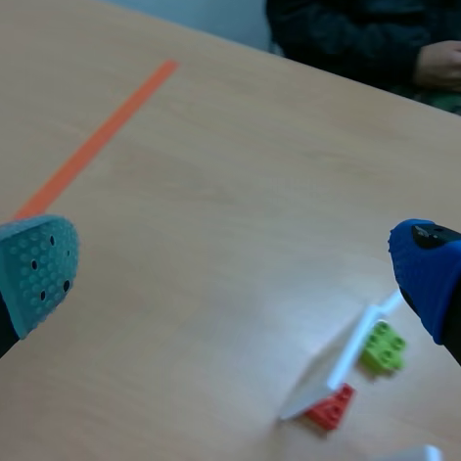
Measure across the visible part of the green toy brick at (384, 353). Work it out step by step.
True size ≈ 3.7 cm
Edge pixels: (374, 372), (396, 333)
Apparent size = √((396 - 374)² + (372 - 333)²) = 45 px
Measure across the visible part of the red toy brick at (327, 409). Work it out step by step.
True size ≈ 3.6 cm
Edge pixels: (317, 425), (345, 384)
Apparent size = √((345 - 317)² + (425 - 384)²) = 50 px
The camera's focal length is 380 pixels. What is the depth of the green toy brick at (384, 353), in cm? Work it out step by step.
Depth = focal length × true size / apparent size = 380 × 3.7 / 45 = 31.2 cm
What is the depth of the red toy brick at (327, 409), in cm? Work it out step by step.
Depth = focal length × true size / apparent size = 380 × 3.6 / 50 = 27.4 cm
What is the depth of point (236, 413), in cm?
28.1
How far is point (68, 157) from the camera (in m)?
0.40
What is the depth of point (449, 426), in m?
0.30
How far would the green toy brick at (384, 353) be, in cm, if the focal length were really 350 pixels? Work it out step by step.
Depth = focal length × true size / apparent size = 350 × 3.7 / 45 = 28.8 cm
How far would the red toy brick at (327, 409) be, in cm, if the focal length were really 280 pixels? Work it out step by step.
Depth = focal length × true size / apparent size = 280 × 3.6 / 50 = 20.2 cm
